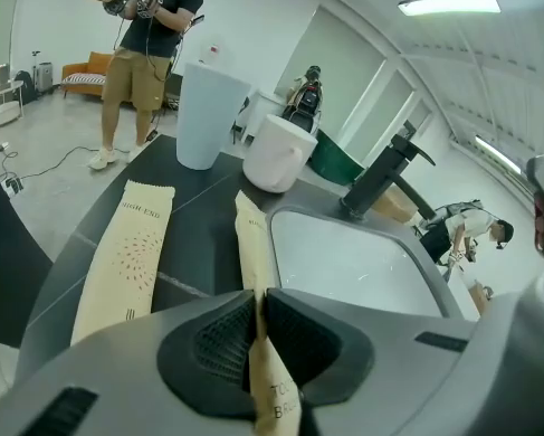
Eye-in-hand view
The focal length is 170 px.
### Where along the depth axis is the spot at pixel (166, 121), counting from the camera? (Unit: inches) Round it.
70 inches

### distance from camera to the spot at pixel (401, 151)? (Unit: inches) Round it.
10 inches

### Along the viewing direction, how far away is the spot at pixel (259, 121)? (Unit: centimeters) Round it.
214 centimeters

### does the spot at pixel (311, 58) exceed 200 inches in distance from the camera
No

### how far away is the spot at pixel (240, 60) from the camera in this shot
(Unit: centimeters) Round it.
182 centimeters

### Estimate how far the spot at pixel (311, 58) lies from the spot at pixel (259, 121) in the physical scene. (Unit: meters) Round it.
1.38 meters

